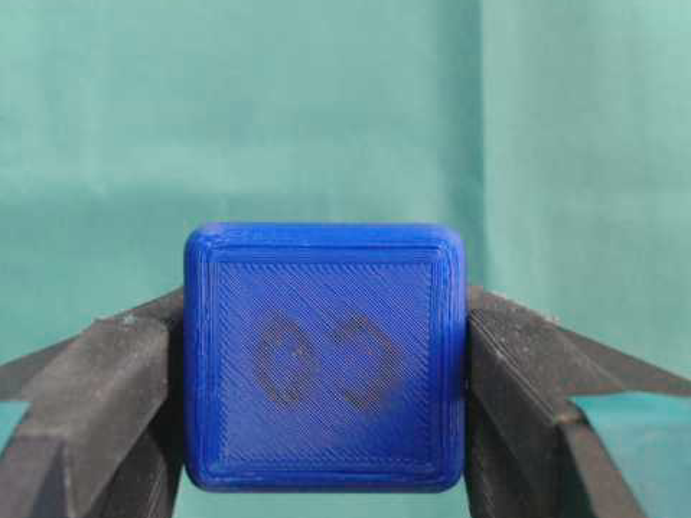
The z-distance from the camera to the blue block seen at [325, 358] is 13.6 cm.
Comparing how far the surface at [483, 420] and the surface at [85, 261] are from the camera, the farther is the surface at [85, 261].
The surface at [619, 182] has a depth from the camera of 38.8 cm.
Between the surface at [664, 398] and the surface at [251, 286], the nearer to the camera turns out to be the surface at [664, 398].
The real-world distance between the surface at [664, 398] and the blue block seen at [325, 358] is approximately 5.0 cm.
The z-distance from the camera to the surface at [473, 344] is 13.9 cm.
